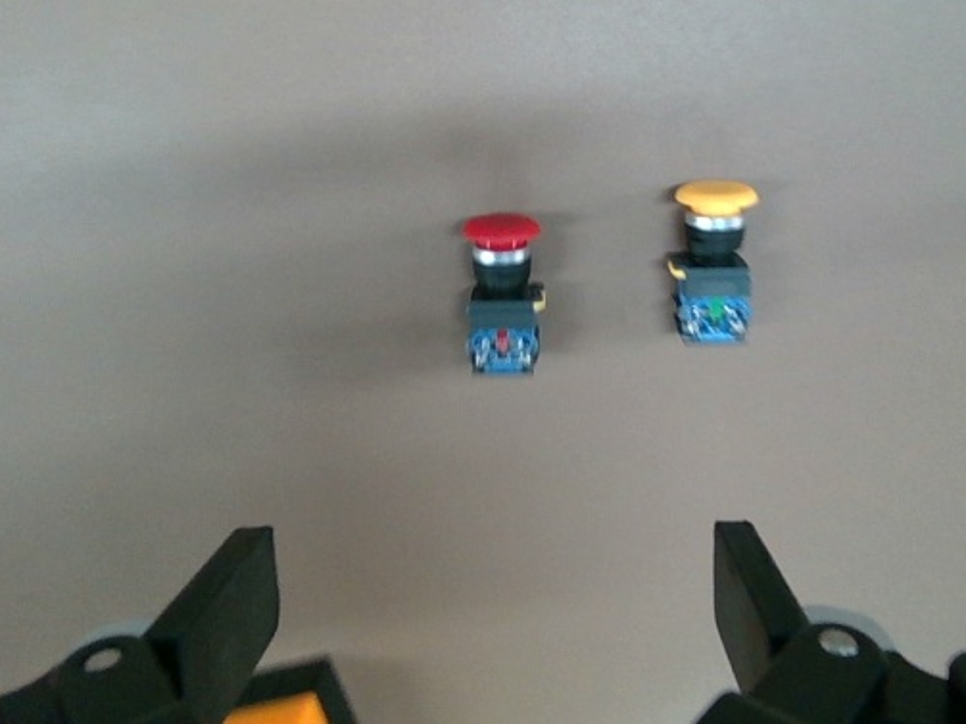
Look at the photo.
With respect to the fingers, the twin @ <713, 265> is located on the right.
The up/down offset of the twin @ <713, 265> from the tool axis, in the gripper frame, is 0.036 metres up.
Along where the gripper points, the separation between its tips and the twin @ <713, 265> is 0.208 metres.
